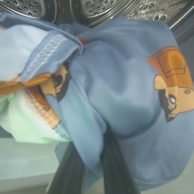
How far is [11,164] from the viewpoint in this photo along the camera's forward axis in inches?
6.06

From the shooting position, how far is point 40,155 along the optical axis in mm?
170

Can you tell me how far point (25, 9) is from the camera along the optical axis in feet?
0.589

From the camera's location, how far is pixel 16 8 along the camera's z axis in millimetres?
181

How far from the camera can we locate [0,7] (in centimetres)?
18.4

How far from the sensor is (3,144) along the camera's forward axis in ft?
0.451

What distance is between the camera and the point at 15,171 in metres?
0.155
